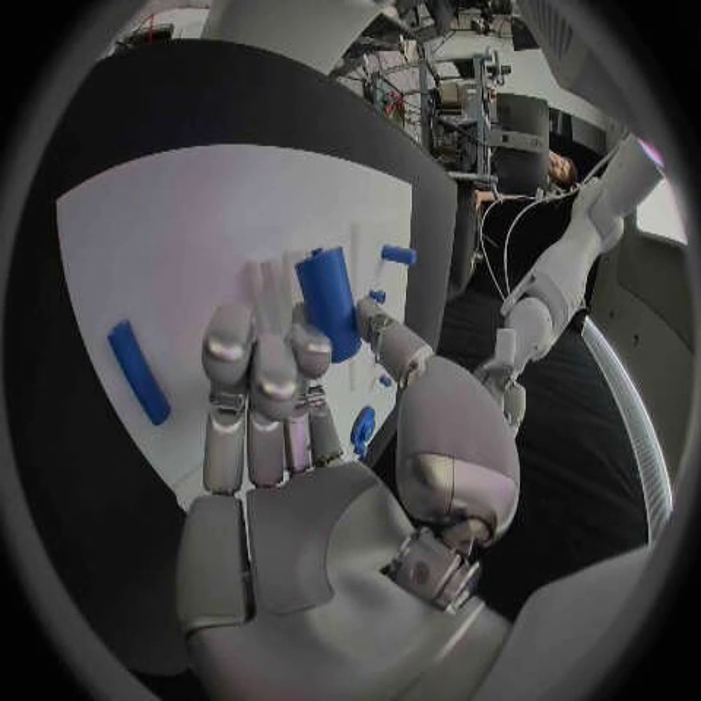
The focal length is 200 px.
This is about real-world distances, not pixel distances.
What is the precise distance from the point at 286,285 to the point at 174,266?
0.264ft

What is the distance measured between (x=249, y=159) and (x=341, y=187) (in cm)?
9.1

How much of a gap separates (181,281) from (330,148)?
0.494 ft

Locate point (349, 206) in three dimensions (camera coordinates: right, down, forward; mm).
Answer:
(5, -114, 177)

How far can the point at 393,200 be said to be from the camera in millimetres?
234

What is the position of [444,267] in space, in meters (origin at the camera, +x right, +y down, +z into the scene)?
(0.299, -0.194, 0.526)

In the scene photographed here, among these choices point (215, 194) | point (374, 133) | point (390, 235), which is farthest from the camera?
point (390, 235)

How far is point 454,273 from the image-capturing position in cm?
117.1

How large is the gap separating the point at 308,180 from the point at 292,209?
0.086 ft

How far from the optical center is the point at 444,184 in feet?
1.279

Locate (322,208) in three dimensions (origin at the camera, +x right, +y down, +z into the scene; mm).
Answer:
(-20, -98, 154)

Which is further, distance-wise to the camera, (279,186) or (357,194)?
(357,194)

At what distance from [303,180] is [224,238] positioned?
7.3 cm

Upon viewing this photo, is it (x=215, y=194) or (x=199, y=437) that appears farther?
(x=199, y=437)

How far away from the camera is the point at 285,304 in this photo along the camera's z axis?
0.482ft

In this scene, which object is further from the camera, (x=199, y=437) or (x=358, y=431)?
(x=358, y=431)

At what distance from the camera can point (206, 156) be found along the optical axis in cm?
7.8

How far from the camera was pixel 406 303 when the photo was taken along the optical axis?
1.155ft

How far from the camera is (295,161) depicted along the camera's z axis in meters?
0.123

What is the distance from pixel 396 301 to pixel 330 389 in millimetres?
160

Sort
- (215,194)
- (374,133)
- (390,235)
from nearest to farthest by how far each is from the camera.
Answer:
(215,194) → (374,133) → (390,235)

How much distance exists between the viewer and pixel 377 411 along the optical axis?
37.0 cm

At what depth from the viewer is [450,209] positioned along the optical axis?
1.540 feet
